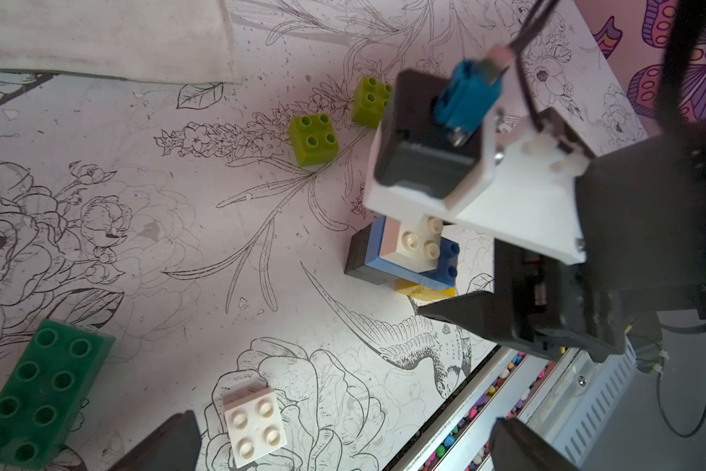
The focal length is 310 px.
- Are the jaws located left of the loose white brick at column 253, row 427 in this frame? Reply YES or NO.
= NO.
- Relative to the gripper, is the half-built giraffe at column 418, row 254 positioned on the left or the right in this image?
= right
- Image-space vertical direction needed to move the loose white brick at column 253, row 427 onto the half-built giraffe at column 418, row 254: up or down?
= up
